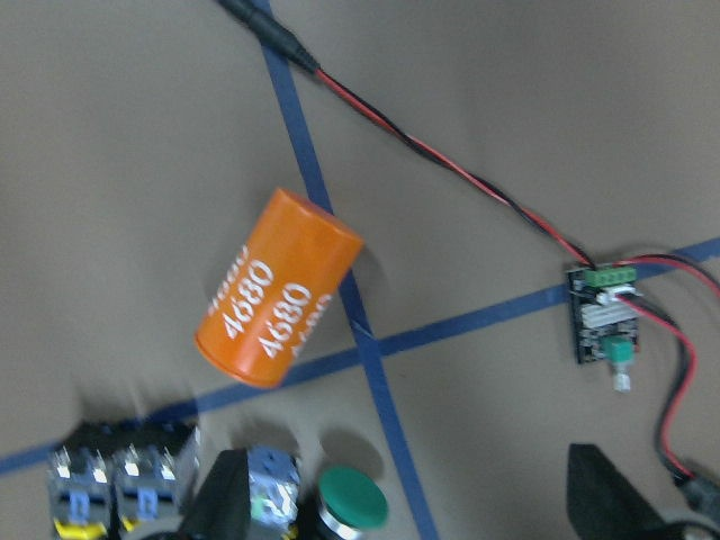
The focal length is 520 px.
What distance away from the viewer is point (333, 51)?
0.25 m

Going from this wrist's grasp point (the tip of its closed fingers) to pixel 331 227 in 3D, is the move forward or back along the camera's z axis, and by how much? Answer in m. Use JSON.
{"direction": "forward", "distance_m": 0.061}

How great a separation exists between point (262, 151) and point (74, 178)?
0.313 feet

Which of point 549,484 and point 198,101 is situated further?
point 549,484

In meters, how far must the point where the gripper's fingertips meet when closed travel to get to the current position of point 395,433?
0.13

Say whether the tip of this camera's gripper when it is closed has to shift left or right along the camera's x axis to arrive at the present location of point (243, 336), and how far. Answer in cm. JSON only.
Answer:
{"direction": "left", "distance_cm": 6.4}

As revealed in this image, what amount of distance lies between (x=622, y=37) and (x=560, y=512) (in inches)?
9.86

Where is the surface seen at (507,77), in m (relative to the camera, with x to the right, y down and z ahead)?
(0.070, -0.095, 0.253)

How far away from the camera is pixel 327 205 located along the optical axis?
263mm

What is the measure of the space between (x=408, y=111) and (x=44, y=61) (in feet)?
0.59

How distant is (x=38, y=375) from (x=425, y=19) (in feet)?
0.88

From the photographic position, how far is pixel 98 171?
0.26 metres

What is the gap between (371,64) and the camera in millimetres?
252

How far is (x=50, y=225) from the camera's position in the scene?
26.5 centimetres

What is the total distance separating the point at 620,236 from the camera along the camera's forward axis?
0.873ft

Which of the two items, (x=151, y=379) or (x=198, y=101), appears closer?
(x=198, y=101)

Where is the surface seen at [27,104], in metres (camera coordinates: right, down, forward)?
(-0.165, -0.083, 0.255)

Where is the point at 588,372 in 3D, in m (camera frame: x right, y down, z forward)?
(0.120, 0.054, 0.278)

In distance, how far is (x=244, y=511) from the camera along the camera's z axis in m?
0.14

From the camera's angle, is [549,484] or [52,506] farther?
[549,484]

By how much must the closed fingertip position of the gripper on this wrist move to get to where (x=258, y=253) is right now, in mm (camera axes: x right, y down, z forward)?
(-58, -65, 64)

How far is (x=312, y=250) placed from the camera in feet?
0.73

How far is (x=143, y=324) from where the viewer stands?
0.895 feet

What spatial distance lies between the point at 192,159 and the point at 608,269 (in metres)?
0.21

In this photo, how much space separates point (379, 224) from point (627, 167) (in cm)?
12.7
